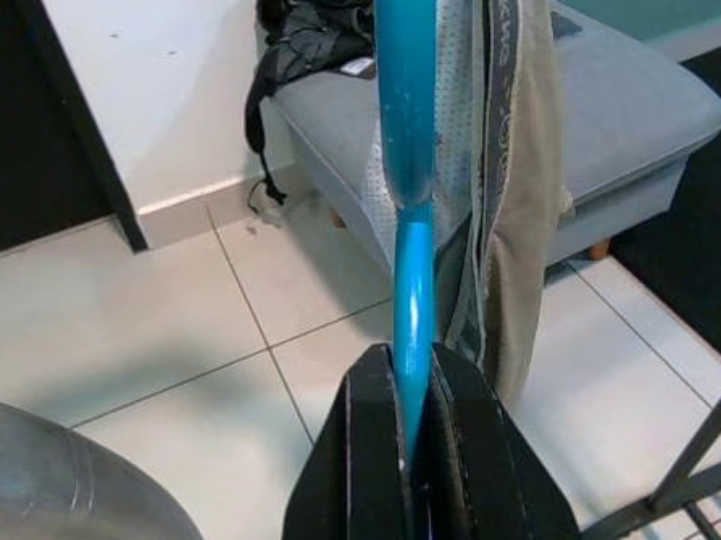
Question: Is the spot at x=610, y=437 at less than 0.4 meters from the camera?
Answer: no

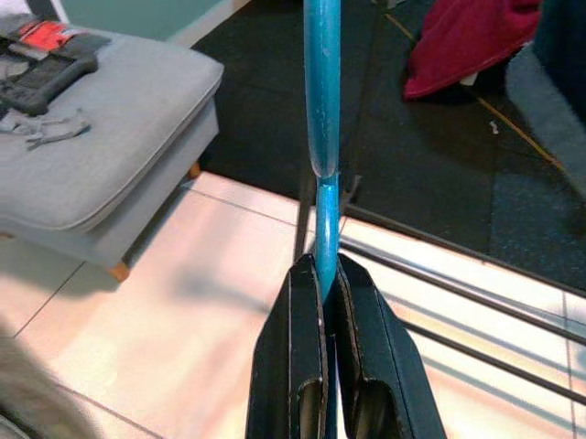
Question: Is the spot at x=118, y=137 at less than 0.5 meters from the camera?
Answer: no

